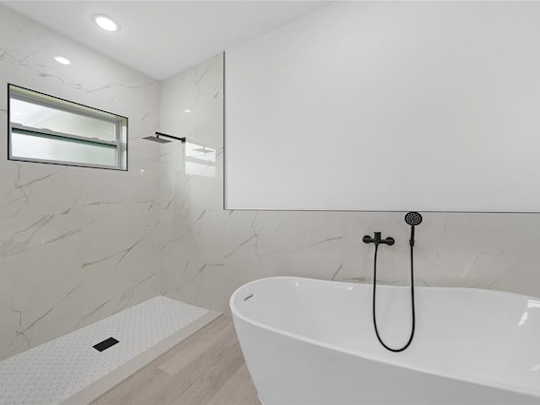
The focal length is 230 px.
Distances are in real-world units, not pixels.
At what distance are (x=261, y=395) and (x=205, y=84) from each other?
2514 mm

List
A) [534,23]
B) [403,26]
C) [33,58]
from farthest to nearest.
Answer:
[33,58]
[403,26]
[534,23]

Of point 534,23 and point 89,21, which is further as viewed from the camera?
point 89,21

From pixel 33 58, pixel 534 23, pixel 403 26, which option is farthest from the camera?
pixel 33 58

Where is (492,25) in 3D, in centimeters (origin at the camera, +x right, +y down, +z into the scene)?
(125, -99, 127)

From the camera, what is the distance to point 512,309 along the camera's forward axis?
44.7 inches

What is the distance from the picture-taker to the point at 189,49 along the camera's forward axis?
2.19 metres

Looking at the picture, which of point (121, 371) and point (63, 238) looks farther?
point (63, 238)

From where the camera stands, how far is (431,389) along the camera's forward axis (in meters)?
0.69

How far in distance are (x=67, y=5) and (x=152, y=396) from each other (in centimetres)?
264

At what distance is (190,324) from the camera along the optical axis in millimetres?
2033

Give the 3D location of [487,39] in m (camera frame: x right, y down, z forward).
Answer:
(1.23, -0.92, 1.28)

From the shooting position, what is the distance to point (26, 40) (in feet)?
5.79

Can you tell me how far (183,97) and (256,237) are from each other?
5.58ft

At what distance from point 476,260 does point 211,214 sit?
2023 mm

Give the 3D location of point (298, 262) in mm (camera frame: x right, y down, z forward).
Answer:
(227, 475, 1824)

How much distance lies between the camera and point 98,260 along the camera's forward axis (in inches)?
85.4

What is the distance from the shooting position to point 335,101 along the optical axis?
1.71 metres

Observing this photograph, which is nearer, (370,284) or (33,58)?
(370,284)

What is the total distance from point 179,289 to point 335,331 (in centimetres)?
173

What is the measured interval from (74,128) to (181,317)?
6.45ft

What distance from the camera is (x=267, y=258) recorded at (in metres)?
1.95

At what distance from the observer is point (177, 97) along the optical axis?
254 cm
